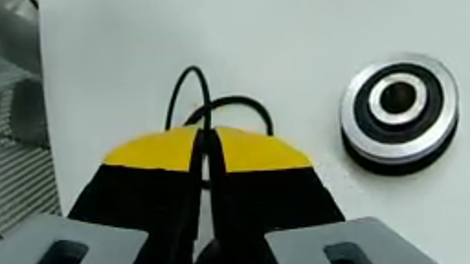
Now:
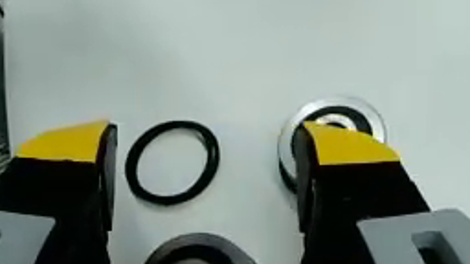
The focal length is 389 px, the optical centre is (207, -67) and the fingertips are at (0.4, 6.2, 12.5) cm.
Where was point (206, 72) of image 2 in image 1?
[245, 47]
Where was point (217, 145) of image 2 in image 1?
[271, 120]
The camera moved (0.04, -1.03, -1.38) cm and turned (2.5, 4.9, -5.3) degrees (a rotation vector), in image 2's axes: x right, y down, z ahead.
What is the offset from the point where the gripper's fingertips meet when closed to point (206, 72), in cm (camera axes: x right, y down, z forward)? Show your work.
In image 1: (245, 47)
Lens distortion: small
Without the rotation = (245, 47) rotated by (-2.5, -4.9, 5.3) degrees = (200, 67)
Disparity in x = 200 - 206 = -6 px, too small to triangulate
Depth by eye ~ 20.2 cm
Right of the camera ~ 0.0 cm
Down from the camera ~ 7.6 cm
Offset = (right, down, depth) - fingertips = (0.0, 7.6, 20.2) - (0.4, 6.2, 12.5) = (-0.4, 1.4, 7.7) cm
Between the fingers? no
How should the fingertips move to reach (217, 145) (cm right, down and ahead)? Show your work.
In image 1: (271, 120)
Lens distortion: too large to triangulate
Depth by eye ~ 15.5 cm
Right of the camera ~ 0.5 cm
Down from the camera ~ 9.5 cm
Offset = (right, down, depth) - fingertips = (0.5, 9.5, 15.5) - (0.4, 6.2, 12.5) = (0.1, 3.3, 3.0) cm
Between the fingers? no
